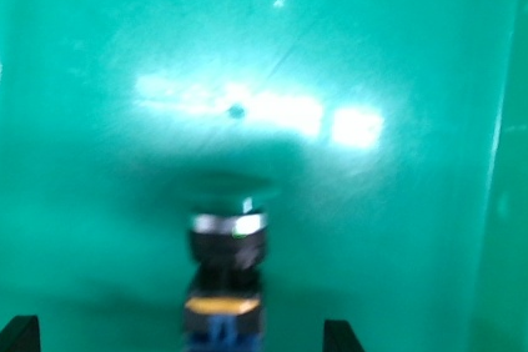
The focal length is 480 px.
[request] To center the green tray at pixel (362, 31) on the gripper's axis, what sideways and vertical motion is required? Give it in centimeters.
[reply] 7.0 right; 10.6 up
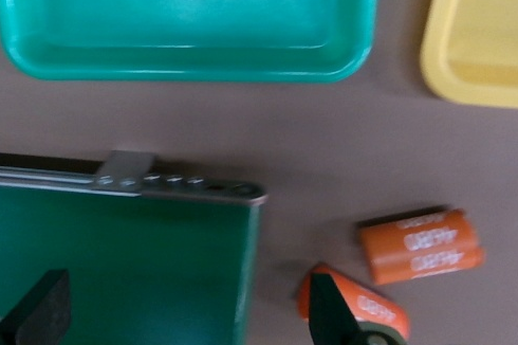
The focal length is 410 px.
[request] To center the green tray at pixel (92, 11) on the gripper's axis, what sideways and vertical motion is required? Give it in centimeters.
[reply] 8.0 left; 13.2 up
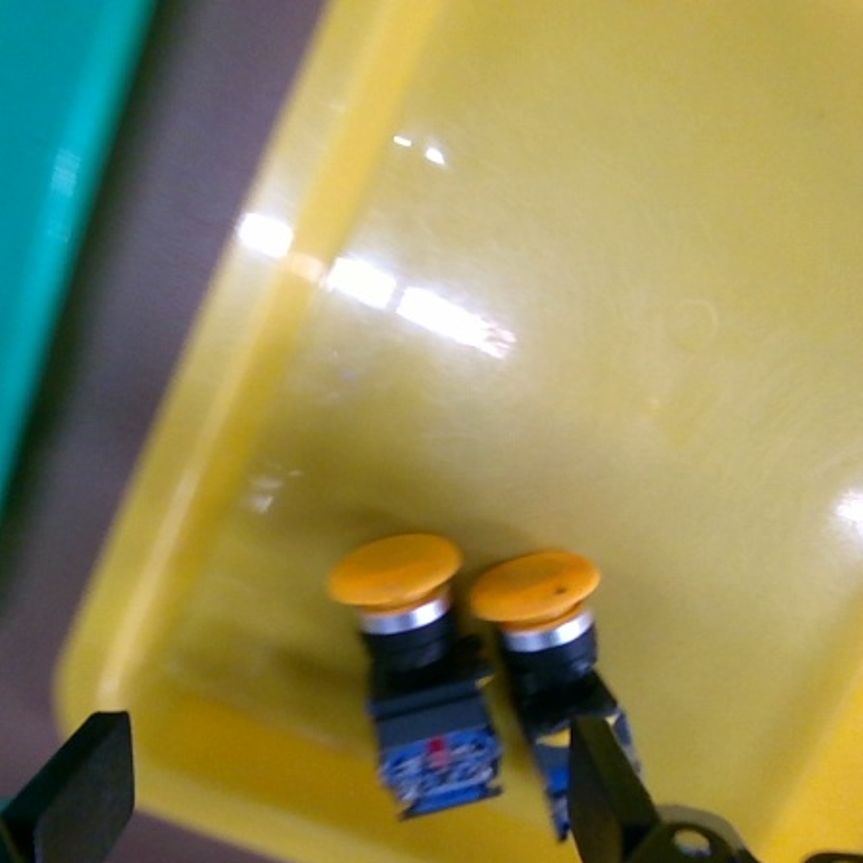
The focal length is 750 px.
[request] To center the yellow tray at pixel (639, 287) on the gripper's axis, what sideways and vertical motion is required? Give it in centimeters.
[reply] 8.2 right; 10.6 up
